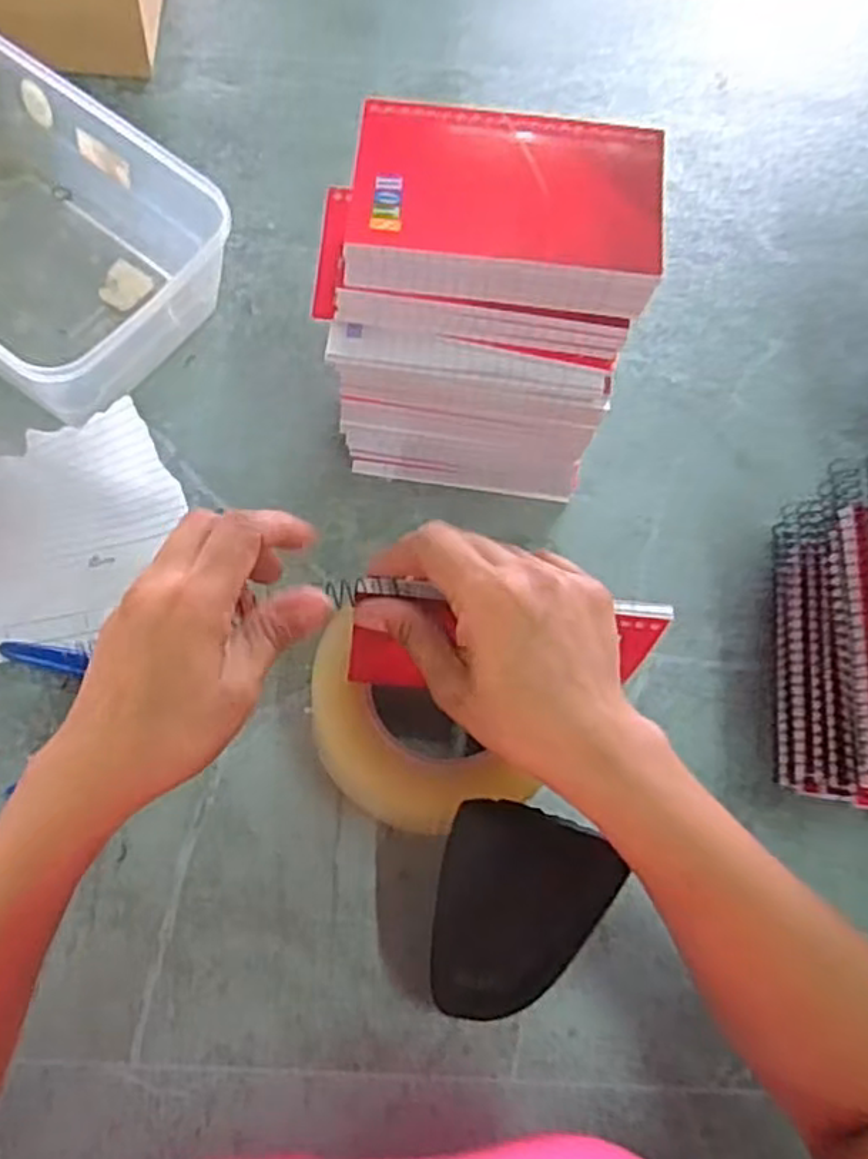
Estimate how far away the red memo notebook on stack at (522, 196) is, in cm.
37.0
